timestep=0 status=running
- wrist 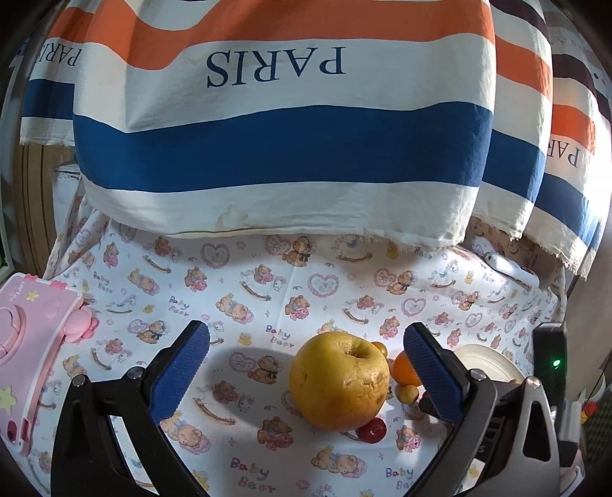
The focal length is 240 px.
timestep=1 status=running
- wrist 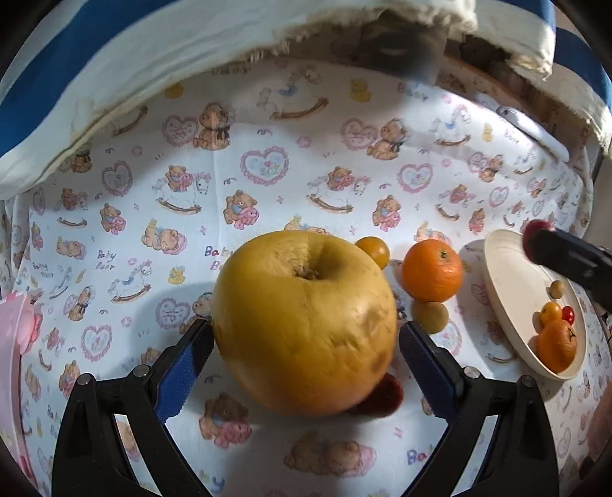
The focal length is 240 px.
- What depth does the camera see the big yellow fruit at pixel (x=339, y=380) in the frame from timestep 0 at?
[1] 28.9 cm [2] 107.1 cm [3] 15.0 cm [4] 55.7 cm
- 3
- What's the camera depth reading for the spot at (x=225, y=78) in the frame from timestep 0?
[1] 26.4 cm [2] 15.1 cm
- 2
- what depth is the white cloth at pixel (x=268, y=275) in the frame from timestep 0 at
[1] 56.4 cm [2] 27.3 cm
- 2
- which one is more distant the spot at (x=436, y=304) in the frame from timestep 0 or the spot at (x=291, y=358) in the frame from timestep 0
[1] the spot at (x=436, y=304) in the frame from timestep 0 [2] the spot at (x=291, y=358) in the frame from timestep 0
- 1
